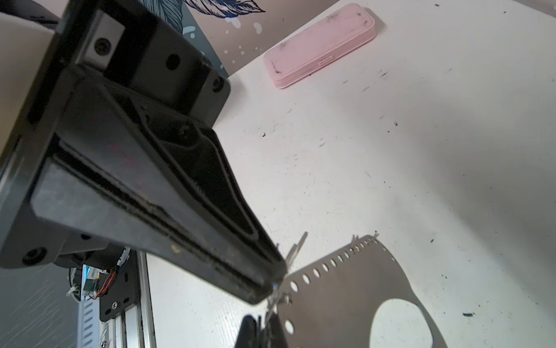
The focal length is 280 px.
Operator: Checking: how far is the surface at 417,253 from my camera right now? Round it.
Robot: Roughly 34 cm.
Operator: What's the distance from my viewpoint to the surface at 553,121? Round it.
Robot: 36 cm, roughly.
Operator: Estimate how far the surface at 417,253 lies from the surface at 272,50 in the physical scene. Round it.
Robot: That's roughly 43 cm.
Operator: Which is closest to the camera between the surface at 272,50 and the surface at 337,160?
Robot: Closer: the surface at 337,160
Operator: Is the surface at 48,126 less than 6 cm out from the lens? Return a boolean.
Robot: False
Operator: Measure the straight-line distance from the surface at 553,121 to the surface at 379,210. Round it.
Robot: Roughly 22 cm.
